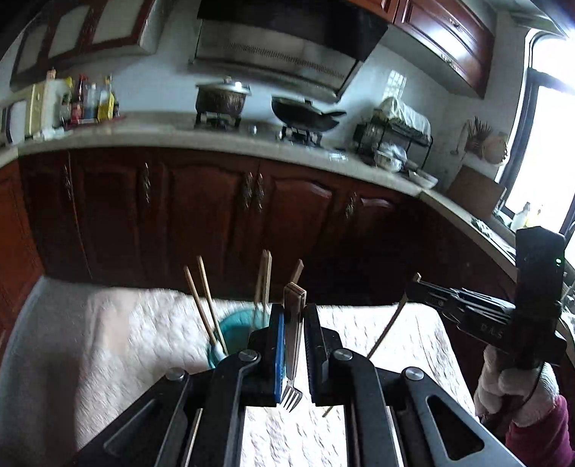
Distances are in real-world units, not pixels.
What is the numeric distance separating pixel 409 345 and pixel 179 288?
1.008 m

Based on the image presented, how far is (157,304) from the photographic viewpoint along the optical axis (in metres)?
0.372

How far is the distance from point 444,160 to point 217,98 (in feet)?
4.936

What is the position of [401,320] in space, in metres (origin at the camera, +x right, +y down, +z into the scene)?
(0.285, 0.214, 0.503)

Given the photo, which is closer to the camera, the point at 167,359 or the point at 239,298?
the point at 167,359

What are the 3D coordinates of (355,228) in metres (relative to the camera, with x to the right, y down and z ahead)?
(0.315, -0.028, 1.048)

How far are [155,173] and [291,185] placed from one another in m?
0.511

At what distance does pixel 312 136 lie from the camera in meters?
1.067

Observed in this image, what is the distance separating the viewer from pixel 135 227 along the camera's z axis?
810 millimetres

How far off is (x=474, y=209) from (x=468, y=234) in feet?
1.928

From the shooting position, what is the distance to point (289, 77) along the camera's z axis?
41.74 inches

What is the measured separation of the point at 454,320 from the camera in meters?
0.139

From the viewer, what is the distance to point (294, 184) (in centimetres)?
87.7

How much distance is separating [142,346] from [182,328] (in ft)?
0.284

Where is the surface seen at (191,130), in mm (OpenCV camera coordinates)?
(-342, -372, 726)

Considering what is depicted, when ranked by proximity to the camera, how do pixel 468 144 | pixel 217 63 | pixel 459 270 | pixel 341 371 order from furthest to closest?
pixel 468 144 → pixel 217 63 → pixel 459 270 → pixel 341 371

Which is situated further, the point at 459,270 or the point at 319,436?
the point at 459,270

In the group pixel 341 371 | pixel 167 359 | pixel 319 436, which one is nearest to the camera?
pixel 341 371

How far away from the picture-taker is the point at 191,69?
950 millimetres

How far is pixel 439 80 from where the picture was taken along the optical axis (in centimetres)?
114.7

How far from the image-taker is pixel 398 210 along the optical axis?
104.9 cm

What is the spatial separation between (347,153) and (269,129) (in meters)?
0.407

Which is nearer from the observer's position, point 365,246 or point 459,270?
point 459,270
